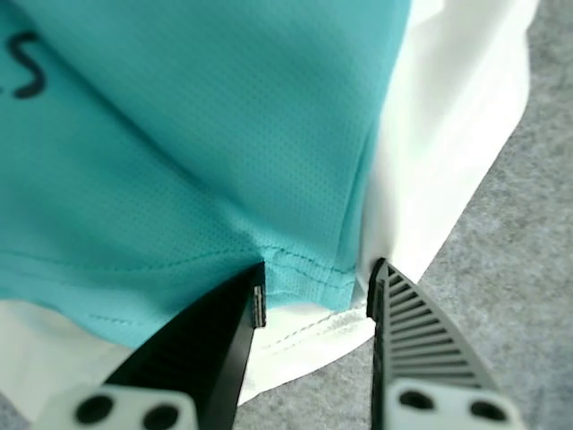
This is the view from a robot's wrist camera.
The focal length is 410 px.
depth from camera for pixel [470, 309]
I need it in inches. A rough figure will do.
Approximately 6 inches
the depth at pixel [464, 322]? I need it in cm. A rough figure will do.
Approximately 15 centimeters
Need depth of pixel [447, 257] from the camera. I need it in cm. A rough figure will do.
Approximately 14 centimeters
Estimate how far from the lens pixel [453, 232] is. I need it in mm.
Approximately 139 millimeters
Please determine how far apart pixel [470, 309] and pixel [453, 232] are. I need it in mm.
Approximately 33 millimeters
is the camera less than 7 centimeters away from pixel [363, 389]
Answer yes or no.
No
